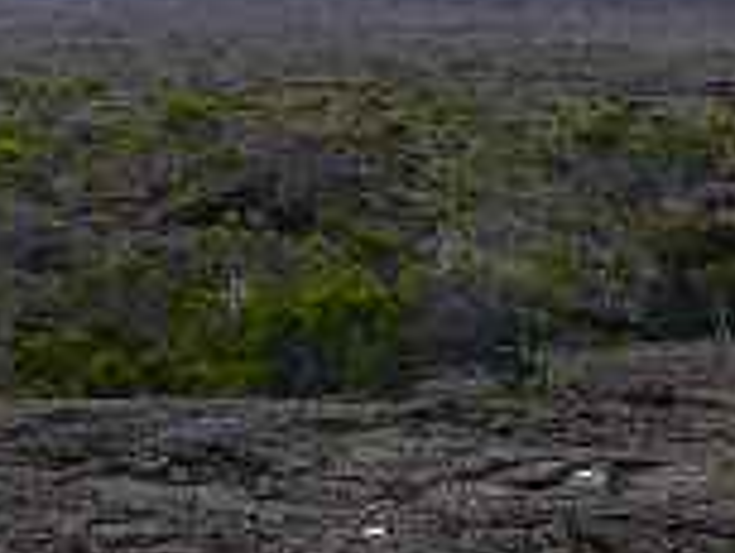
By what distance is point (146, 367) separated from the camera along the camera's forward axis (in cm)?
1474

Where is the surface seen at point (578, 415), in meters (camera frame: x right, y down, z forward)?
(0.95, 0.63, 13.39)

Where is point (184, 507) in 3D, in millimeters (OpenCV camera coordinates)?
(-679, 857, 11070)

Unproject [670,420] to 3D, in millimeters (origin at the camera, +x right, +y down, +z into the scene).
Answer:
(1379, 655, 13533)

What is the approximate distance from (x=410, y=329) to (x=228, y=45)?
50.9m

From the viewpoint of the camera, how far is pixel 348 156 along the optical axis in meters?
27.2

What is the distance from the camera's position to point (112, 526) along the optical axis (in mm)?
10719

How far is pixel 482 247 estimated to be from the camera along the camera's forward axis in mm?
19156

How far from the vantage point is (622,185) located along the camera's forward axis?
2567cm

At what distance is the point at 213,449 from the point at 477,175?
14.0m

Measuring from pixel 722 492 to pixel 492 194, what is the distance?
12.6 metres

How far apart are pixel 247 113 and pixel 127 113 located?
1679 millimetres

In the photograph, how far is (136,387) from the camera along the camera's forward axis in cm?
1436

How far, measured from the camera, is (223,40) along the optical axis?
227 feet

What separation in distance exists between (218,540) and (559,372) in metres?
4.92

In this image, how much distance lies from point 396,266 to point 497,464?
7.08m

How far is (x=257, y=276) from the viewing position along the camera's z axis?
18380mm

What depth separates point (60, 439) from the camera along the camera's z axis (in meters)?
12.3
